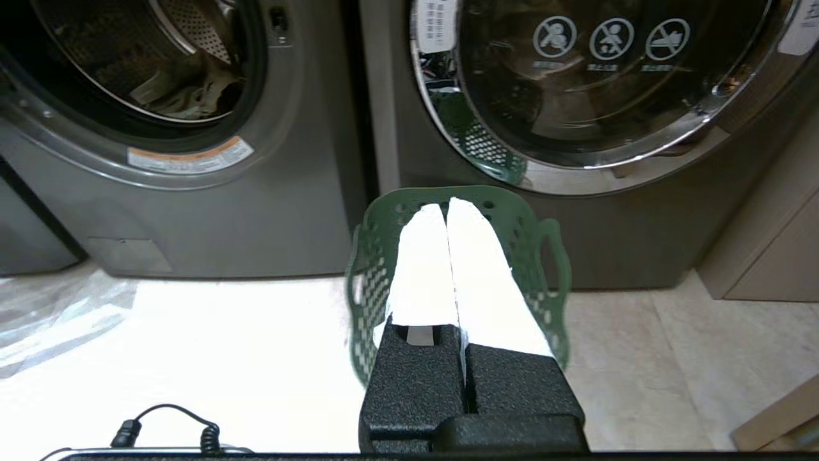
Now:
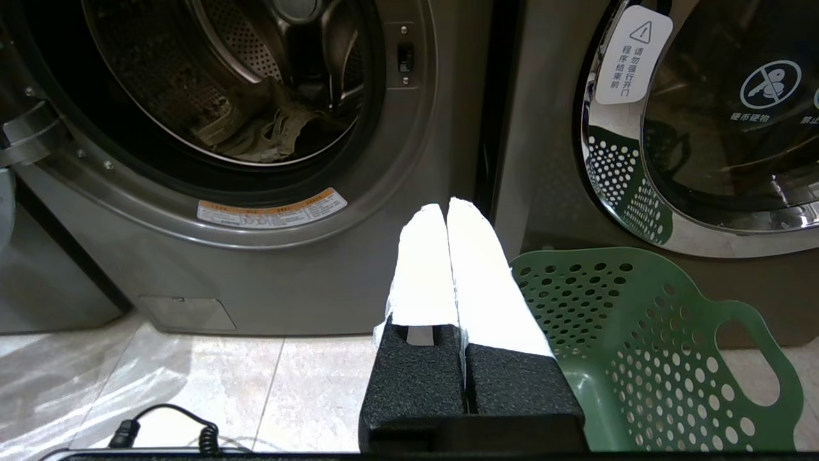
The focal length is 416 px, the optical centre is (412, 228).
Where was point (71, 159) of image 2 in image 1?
[15, 108]
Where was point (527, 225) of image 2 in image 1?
[400, 164]
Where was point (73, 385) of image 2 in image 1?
[30, 318]
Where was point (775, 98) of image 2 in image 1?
[562, 48]
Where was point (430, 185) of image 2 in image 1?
[314, 130]
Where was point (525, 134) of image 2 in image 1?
[379, 83]
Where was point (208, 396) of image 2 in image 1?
[149, 328]
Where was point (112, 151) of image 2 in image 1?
[51, 102]
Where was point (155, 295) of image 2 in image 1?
[99, 237]
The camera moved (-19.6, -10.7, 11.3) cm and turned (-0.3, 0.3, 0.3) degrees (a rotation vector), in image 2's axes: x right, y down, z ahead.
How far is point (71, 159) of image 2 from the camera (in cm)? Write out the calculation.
Same point in image 1: (15, 108)
Lens distortion: small
Corrected for the turn = (15, 108) rotated by (0.3, -0.3, -0.3) degrees = (10, 107)
Parallax in x = 10 - 71 = -61 px
Pixels from centre = 10 - 412 = -402 px
Depth = (focal length * move right - pixels from centre * move ahead) / parallax = (416 * (-19.6) - (-402) * 11.3) / (-61) = (-8153.6 - (-4542.6)) / (-61) = -3611 / (-61) = 59.2 cm
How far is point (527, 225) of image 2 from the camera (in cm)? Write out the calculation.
Same point in image 1: (400, 164)
Lens distortion: small
Corrected for the turn = (400, 164) rotated by (0.3, -0.3, -0.3) degrees = (397, 162)
Parallax in x = 397 - 527 = -130 px
Pixels from centre = 397 - 412 = -15 px
Depth = (focal length * move right - pixels from centre * move ahead) / parallax = (416 * (-19.6) - (-15) * 11.3) / (-130) = (-8153.6 - (-169.5)) / (-130) = -7984.1 / (-130) = 61.4 cm
